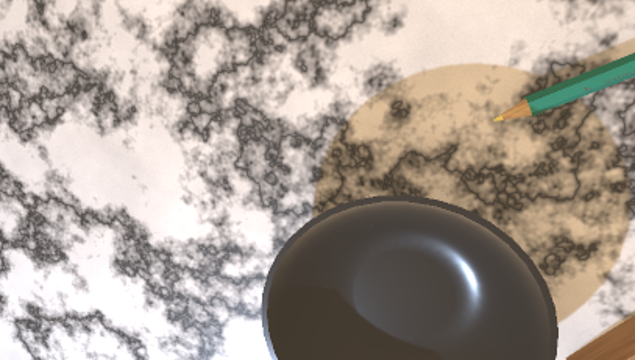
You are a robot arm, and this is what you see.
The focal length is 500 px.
how far away is the spot at pixel <571, 172> from the camera in this shot
In centimetres, please. Format: JSON -> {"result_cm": 23.0}
Looking at this photo, what's the depth of the bowl at pixel <409, 321> in centimetres? Format: JSON -> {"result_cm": 26.2}
Quick sanity check: the spot at pixel <395, 31> more than 10 centimetres out from the camera? Format: JSON -> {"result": true}
Tell me the distance between the bowl at pixel <409, 321> and the spot at pixel <414, 306>. In centimetres, please. Format: JSON -> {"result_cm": 1.0}
Looking at this photo, what's the depth of the spot at pixel <617, 247> in centimetres? Format: JSON -> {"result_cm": 23.4}
Determine the distance from the spot at pixel <231, 70> to the spot at pixel <543, 36>. In centimetres, please. Format: JSON -> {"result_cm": 14.2}
I want to know how far the spot at pixel <409, 176> is from the camera. In centimetres, please. Format: JSON -> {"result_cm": 24.7}
